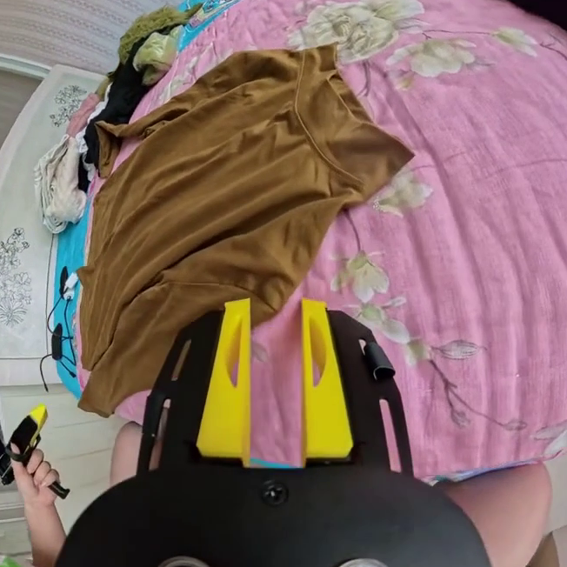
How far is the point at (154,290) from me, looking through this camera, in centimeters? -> Looks like 30.3 centimeters.
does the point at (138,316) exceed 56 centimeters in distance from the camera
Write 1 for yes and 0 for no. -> 0
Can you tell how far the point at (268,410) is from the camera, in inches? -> 8.2 inches, roughly.
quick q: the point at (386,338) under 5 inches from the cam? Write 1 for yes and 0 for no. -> 0
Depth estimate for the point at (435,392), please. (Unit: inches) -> Roughly 5.5 inches.
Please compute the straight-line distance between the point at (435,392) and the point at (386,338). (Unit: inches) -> 2.1 inches
